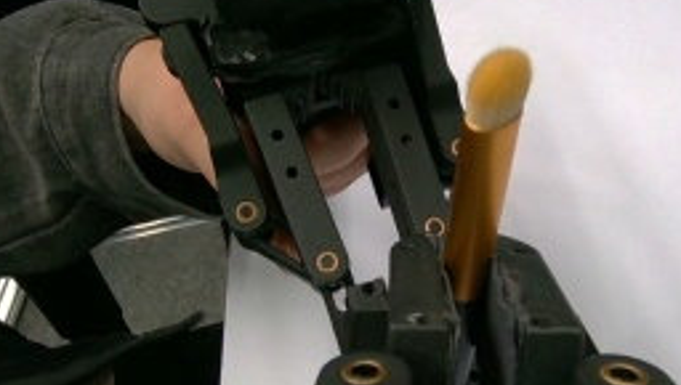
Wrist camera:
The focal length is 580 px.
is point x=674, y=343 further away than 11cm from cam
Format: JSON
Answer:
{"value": true}
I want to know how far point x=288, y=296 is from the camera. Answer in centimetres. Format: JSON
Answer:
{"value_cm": 30.1}
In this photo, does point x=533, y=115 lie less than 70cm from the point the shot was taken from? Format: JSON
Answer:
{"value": true}
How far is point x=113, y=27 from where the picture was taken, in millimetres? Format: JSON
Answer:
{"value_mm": 257}
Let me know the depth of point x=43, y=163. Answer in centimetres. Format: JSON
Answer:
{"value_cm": 26.9}
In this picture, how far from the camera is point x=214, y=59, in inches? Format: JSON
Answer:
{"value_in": 6.0}
